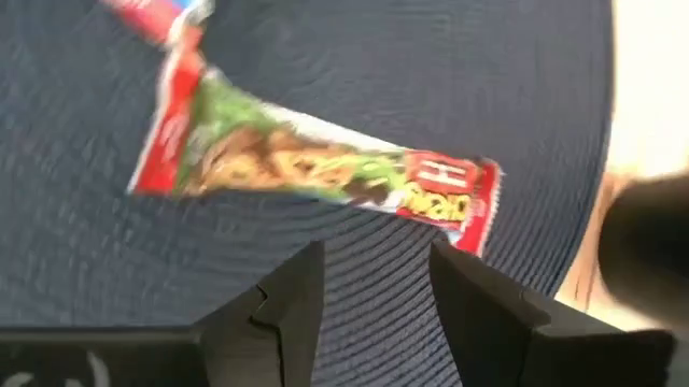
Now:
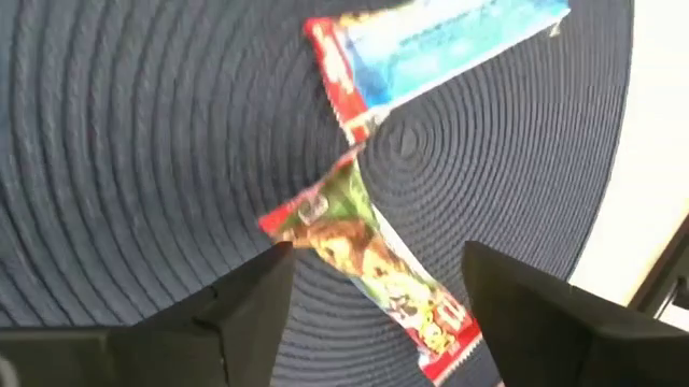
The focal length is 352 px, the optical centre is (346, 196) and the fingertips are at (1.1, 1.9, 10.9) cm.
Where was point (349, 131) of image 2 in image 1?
[175, 47]
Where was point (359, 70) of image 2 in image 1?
out of view
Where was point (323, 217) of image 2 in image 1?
[209, 143]
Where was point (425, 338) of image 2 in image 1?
[425, 211]
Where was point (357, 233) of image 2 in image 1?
[253, 140]
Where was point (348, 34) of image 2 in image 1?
out of view
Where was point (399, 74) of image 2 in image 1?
out of view
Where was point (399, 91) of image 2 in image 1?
out of view
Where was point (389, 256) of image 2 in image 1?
[305, 145]
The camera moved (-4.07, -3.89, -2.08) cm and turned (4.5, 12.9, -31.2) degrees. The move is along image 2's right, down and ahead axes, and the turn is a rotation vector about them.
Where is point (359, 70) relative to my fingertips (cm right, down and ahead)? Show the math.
Same point in image 1: out of view, so can't triangulate
Depth by eye ≈ 11.7 cm
Right of the camera = (x − centre x) × depth ÷ focal length = (359 − 346) × 11.7 ÷ 352 = 0.4 cm
Down from the camera = (y − centre y) × depth ÷ focal length = (70 − 196) × 11.7 ÷ 352 = -4.2 cm
Offset = (right, down, depth) − fingertips = (0.4, -4.2, 11.7) − (1.1, 1.9, 10.9) = (-0.7, -6.1, 0.8) cm
Between the fingers? no
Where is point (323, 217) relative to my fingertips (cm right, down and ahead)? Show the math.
Same point in image 1: (209, 143)
Lens distortion: small
Without the rotation = (209, 143) rotated by (-4.5, -12.9, 31.2) degrees = (162, 74)
Disparity in x = 162 − 323 = -161 px
Pixels from centre = 162 − 346 = -184 px
Depth = (focal length × move right − pixels from centre × move ahead) ÷ disparity = (352 × (-4.07) − (-184) × (-2.08)) ÷ (-161) = (-1432.64 − 382.72) ÷ (-161) = -1815.36 ÷ (-161) = 11.3 cm
Right of the camera = (x − centre x) × depth ÷ focal length = (323 − 346) × 11.3 ÷ 352 = -0.7 cm
Down from the camera = (y − centre y) × depth ÷ focal length = (217 − 196) × 11.3 ÷ 352 = 0.7 cm
Offset = (right, down, depth) − fingertips = (-0.7, 0.7, 11.3) − (1.1, 1.9, 10.9) = (-1.8, -1.2, 0.4) cm
Between the fingers? maybe
